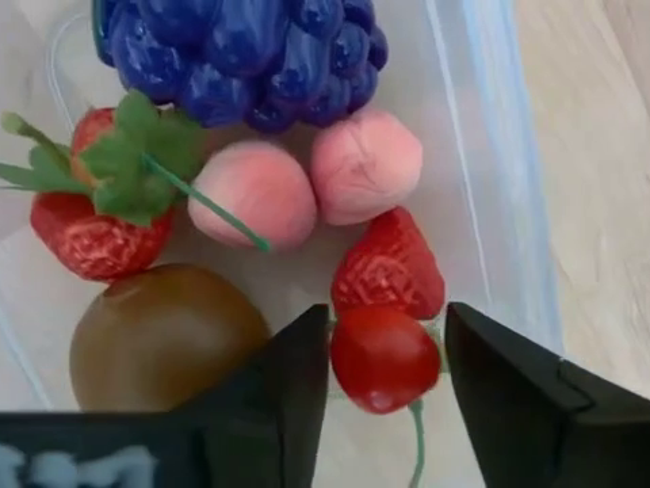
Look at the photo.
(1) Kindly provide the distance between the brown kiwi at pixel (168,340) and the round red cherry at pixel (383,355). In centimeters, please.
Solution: About 4.8 centimeters.
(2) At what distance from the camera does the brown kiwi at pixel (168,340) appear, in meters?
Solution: Estimated at 0.098 meters.
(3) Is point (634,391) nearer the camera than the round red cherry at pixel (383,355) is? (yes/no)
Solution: no
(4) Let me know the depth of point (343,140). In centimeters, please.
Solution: Approximately 10.1 centimeters.
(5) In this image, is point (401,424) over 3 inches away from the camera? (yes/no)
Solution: yes
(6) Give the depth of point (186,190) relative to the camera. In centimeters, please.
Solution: That's 9.8 centimeters.
